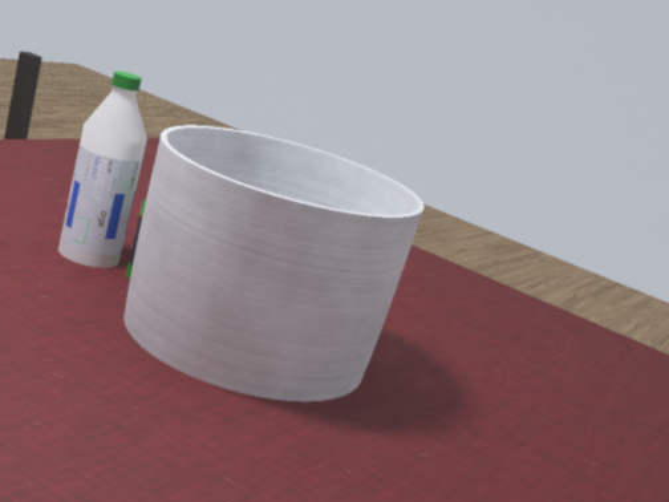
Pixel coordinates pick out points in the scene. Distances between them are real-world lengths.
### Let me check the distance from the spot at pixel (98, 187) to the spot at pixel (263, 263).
29 cm

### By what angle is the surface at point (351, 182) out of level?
90°

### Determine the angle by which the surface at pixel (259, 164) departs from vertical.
0°

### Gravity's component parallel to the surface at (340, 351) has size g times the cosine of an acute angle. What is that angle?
2°

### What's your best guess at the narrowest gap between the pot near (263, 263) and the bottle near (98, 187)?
7 cm

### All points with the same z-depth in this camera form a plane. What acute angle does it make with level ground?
75°

